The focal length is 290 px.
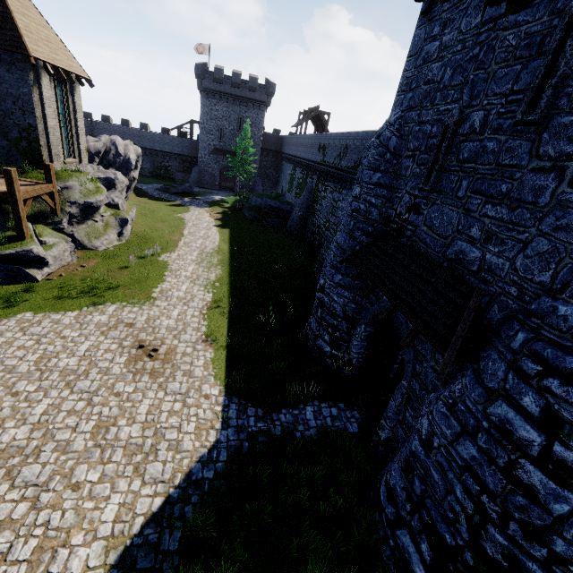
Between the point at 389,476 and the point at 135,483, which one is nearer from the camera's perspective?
the point at 135,483

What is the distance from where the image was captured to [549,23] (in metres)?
5.49

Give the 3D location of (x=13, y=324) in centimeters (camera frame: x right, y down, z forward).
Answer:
(-1062, 148, 1116)

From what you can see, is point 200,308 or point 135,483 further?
point 200,308

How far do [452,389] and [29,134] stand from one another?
23.9m

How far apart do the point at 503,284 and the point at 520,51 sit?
4.90 meters

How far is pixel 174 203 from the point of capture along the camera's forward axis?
112 ft

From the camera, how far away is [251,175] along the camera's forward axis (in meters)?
41.6

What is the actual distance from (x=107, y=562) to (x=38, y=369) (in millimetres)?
6549

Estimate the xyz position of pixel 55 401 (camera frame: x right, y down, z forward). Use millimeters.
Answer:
(-6955, 3457, 8609)

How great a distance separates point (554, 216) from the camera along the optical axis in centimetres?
510

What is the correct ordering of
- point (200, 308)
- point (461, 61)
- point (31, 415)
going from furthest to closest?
point (200, 308), point (31, 415), point (461, 61)

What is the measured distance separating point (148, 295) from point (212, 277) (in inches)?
173

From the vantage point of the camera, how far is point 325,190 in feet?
87.8

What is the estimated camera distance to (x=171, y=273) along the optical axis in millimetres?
17516

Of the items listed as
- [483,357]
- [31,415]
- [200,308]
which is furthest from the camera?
[200,308]

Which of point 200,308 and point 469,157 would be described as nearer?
point 469,157

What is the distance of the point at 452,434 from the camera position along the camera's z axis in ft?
19.4

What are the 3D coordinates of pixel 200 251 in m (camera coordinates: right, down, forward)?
(-6.52, -2.70, 21.86)

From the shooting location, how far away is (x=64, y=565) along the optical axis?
5.62 metres

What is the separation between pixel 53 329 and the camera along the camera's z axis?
11.3 metres

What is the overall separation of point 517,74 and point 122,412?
1313 cm

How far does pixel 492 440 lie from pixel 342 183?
20839 mm
